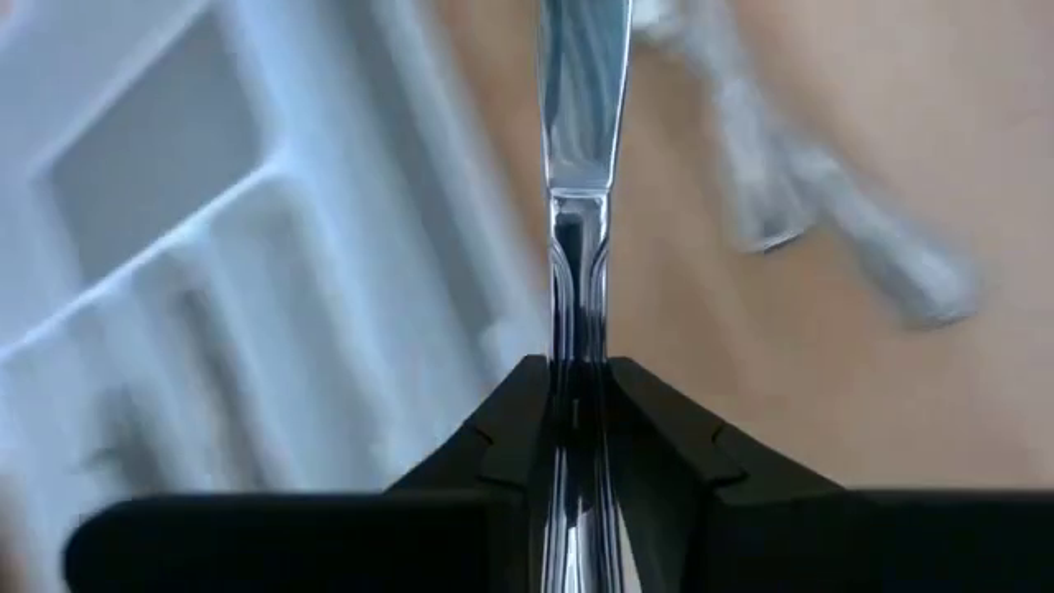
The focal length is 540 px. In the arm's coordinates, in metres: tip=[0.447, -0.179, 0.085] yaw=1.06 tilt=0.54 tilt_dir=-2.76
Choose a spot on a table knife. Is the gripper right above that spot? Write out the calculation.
Table knife: at (580, 99)
Spot straight below the gripper: (575, 387)
Offset right in the picture ≈ 0.004 m
Offset up in the picture ≈ 0.054 m
Picture right, in the arm's axes = (cos(yaw), sin(yaw)) = (cos(1.06), sin(1.06)) = (0.489, 0.872)
Picture up, in the arm's axes = (-sin(yaw), cos(yaw)) = (-0.872, 0.489)
Move = offset right × picture right + offset up × picture up = 0.004 × (0.489, 0.872) + 0.054 × (-0.872, 0.489) = (-0.045, 0.030) m
Goal = tip + move = (0.447, -0.179) + (-0.045, 0.030) = (0.402, -0.149) m
Distance to move = √((-0.045)² + 0.030²) = 0.054 m
Lined up (within 0.02 m)? 0.054 ≥ 0.02, so no
